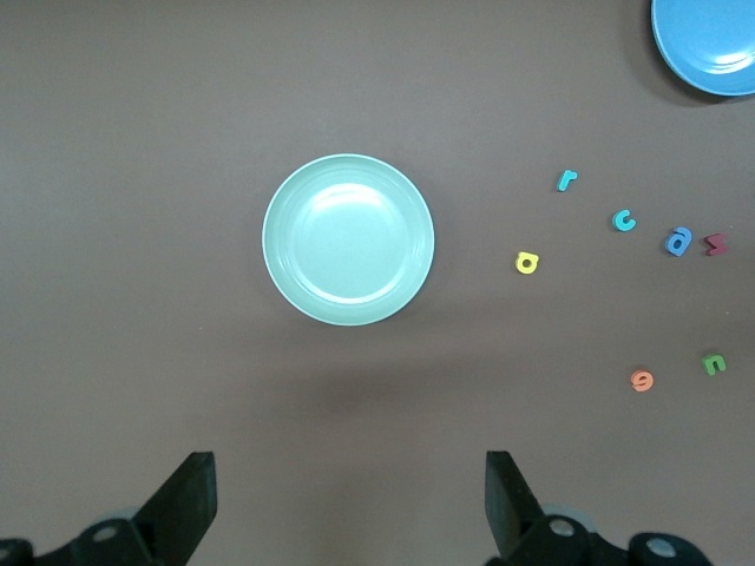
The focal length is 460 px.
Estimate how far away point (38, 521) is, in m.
0.596
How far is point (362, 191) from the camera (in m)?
0.536
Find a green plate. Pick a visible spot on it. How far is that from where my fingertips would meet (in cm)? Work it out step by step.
Where the fingertips would meet: pixel (352, 460), depth ≈ 16.4 cm
Green plate: pixel (347, 230), depth ≈ 54.3 cm
Ahead = object depth − fingertip depth = 54.3 − 16.4 = 37.9 cm
Right of the fingertips ≈ -3.0 cm
Down from the fingertips ≈ -13.1 cm
Total distance = √(ahead² + right² + down²) = √(37.9² + (-3.0)² + (-13.1)²) = 40.2 cm
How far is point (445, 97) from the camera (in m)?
0.528
